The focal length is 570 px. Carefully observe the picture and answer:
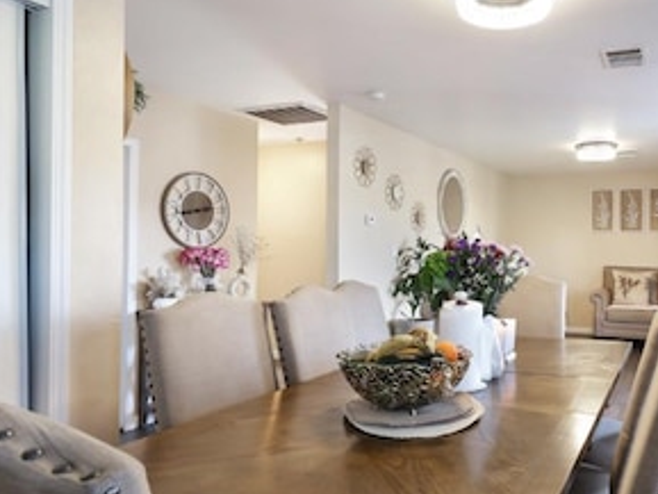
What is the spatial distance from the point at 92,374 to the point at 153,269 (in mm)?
2325

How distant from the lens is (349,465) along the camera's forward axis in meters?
1.22

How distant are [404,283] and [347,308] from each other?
0.45 meters

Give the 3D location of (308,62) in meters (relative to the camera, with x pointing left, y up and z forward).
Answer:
(0.07, 1.07, 3.42)

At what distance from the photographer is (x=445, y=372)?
140cm

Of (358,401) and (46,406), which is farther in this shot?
(46,406)

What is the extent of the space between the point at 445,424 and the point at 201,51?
8.73 feet

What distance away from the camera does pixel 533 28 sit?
2.67 metres

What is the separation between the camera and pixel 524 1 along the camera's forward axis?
6.77 ft

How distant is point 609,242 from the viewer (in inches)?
281

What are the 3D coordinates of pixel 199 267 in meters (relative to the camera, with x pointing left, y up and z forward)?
(0.86, -0.15, 4.46)

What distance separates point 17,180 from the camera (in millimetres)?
1948

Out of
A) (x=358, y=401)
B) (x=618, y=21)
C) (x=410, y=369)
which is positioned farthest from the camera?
(x=618, y=21)

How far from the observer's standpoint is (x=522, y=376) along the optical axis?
193 cm

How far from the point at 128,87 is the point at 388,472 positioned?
1.90 metres

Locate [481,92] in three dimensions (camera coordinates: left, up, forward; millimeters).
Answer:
(-1076, 1067, 3790)

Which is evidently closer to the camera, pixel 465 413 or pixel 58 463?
pixel 58 463

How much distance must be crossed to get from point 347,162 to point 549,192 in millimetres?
4287

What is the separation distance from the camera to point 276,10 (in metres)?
2.72

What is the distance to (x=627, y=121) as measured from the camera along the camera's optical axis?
14.1ft

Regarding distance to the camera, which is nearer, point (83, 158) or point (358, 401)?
point (358, 401)

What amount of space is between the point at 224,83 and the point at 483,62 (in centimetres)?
170

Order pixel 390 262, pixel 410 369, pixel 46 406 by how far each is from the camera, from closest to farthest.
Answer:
pixel 410 369 → pixel 46 406 → pixel 390 262
